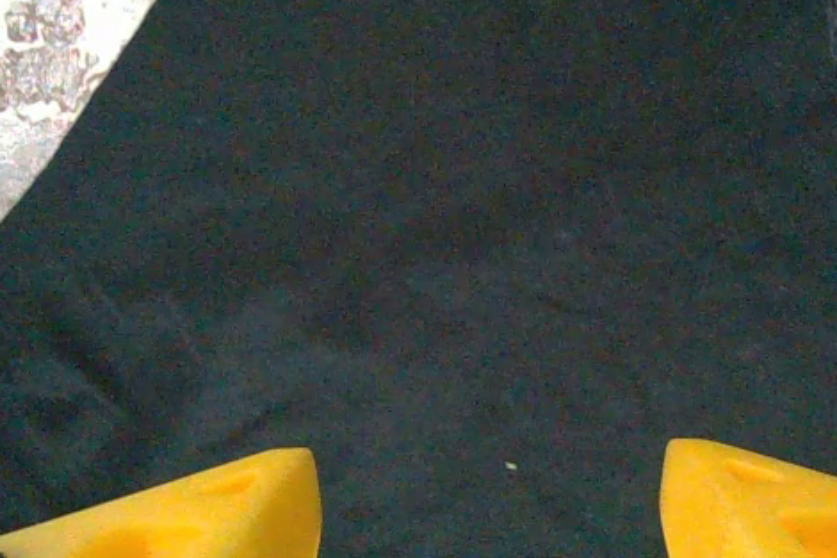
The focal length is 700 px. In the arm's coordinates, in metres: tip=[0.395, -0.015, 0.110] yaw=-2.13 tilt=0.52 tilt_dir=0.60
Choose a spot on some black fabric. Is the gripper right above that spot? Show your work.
Black fabric: at (499, 150)
Where the gripper would land: (664, 271)
Offset right in the image ≈ -0.044 m
Offset up in the image ≈ 0.028 m
Image right, in the arm's axes = (cos(yaw), sin(yaw)) = (cos(-2.13), sin(-2.13)) = (-0.531, -0.848)
Image up, in the arm's axes = (-sin(yaw), cos(yaw)) = (0.848, -0.531)
Move = offset right × image right + offset up × image up = -0.044 × (-0.531, -0.848) + 0.028 × (0.848, -0.531) = (0.047, 0.022) m
New position = tip + move = (0.395, -0.015) + (0.047, 0.022) = (0.442, 0.007) m
Length of the move = √(0.047² + 0.022²) = 0.052 m
Lined up (within 0.02 m)? 0.052 ≥ 0.02, so no
